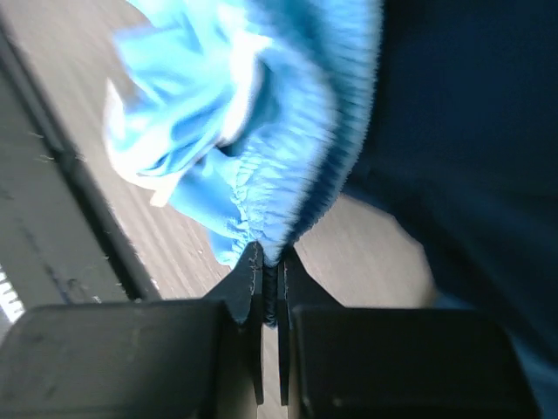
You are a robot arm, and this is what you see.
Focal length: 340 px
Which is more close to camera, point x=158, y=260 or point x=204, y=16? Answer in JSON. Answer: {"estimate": "point x=204, y=16"}
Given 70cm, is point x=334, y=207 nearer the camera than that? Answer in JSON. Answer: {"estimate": true}
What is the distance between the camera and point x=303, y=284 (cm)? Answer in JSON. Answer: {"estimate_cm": 9.5}
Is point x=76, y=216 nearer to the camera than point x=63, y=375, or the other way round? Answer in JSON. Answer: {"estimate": "point x=63, y=375"}
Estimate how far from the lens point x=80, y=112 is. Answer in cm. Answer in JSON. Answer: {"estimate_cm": 31.3}
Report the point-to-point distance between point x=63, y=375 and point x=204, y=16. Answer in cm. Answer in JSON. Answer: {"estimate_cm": 26.6}
